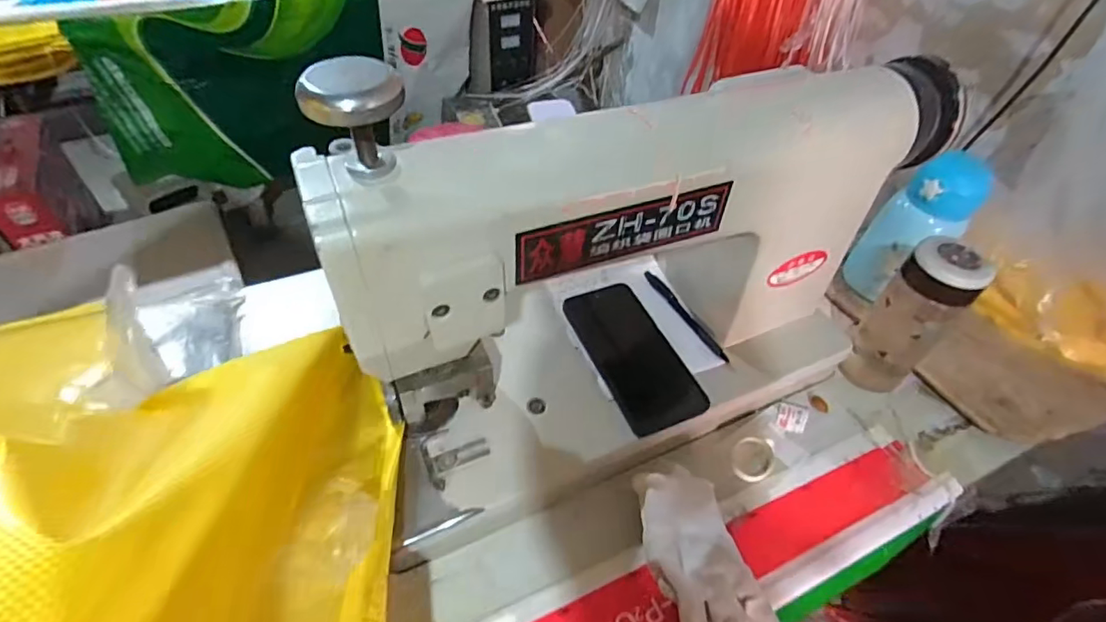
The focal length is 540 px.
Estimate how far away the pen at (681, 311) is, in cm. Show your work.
Opposite edges: (645, 270), (728, 361)
Physical span across the line of sight ≈ 12.9 cm
Span in the image = sqrt((728 - 645)^2 + (361 - 270)^2) = 123 px
Depth = focal length * physical span / span in the image = 540 * 12.9 / 123 = 56.6 cm
